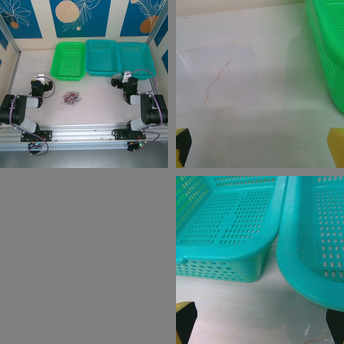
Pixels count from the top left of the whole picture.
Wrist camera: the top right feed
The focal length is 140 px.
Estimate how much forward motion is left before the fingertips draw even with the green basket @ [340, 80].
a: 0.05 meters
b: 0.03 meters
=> a: 0.05 meters
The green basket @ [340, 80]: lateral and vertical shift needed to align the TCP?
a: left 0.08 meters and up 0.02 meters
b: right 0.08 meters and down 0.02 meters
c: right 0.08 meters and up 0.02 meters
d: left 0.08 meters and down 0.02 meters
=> c: right 0.08 meters and up 0.02 meters
